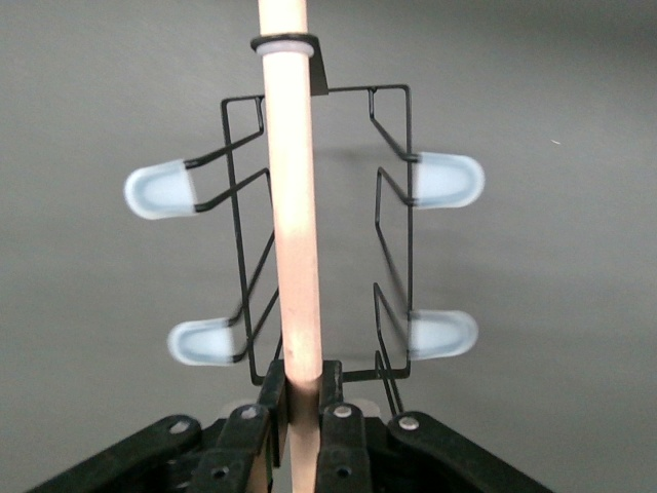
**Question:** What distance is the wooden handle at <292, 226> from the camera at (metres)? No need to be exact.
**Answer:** 0.13 metres

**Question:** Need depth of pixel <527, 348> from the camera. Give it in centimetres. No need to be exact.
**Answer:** 48 centimetres

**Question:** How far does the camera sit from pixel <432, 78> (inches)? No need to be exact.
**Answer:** 17 inches

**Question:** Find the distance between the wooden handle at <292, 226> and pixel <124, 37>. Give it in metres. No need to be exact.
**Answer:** 0.42 metres

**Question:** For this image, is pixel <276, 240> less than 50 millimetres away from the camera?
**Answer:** nope

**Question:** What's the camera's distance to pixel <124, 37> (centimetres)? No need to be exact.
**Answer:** 42 centimetres

